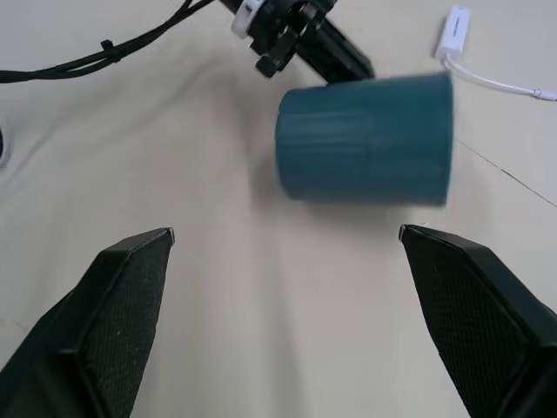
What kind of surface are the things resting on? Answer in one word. Tabletop
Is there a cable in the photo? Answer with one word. Yes
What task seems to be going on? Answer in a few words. Handling a blue-green cylindrical object
Depth estimate for the small white block at (x=452, y=32), please. approx. 34.6 cm
